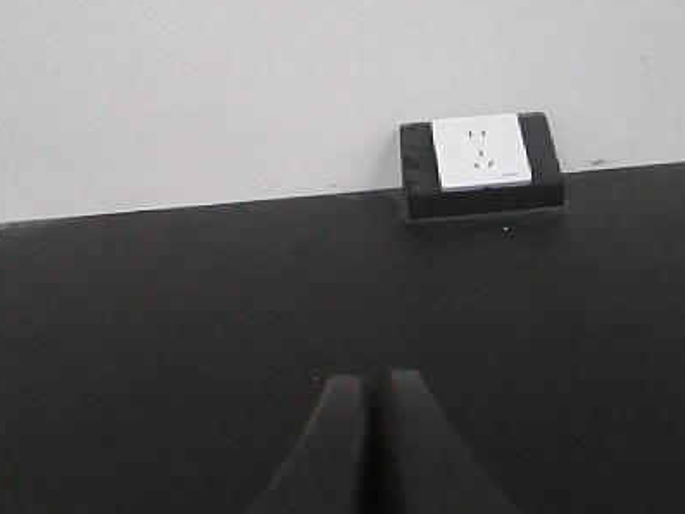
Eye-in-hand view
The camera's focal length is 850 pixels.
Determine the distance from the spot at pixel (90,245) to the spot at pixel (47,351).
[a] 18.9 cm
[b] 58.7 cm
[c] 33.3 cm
[a] 18.9 cm
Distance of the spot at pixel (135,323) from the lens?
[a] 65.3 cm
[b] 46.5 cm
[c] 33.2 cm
[a] 65.3 cm
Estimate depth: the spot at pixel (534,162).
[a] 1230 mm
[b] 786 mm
[b] 786 mm
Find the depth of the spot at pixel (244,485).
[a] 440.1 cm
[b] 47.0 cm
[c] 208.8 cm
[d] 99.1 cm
[b] 47.0 cm
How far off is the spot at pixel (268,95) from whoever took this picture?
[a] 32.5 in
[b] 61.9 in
[a] 32.5 in
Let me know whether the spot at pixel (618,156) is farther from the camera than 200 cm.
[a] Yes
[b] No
[b] No
